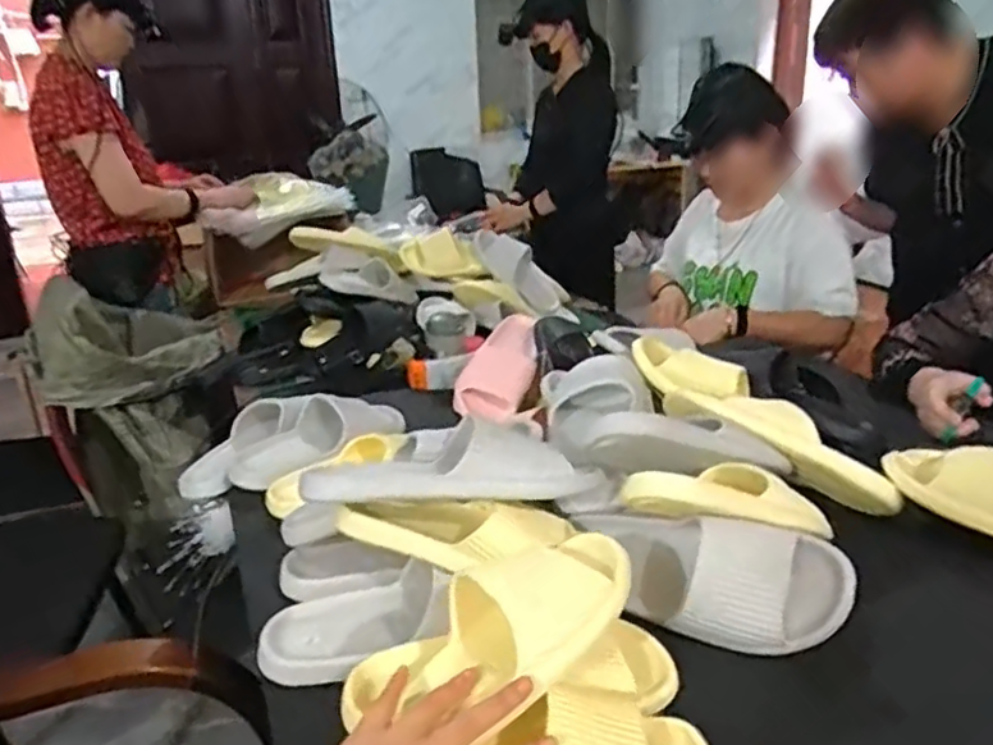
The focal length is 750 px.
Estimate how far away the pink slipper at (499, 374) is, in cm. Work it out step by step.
Edge pixels: (527, 315), (477, 417)
Actual span across the view ≈ 17.0 cm
Apparent span = √((527 - 477)² + (417 - 315)²) = 114 px
Depth = focal length · actual span / apparent span = 750 · 17.0 / 114 = 111.8 cm
